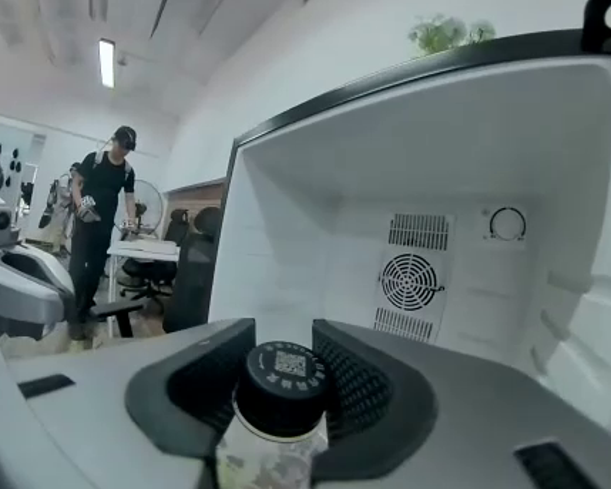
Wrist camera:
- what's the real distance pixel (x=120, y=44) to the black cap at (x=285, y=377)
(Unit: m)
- The real-world distance between pixel (x=120, y=44) and the black cap at (x=285, y=377) is approximately 3.78 m.
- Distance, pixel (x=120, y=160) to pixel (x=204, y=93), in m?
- distance from pixel (x=120, y=160) to pixel (x=204, y=93) is roughly 1.62 m
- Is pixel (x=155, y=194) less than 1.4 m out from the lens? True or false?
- False.
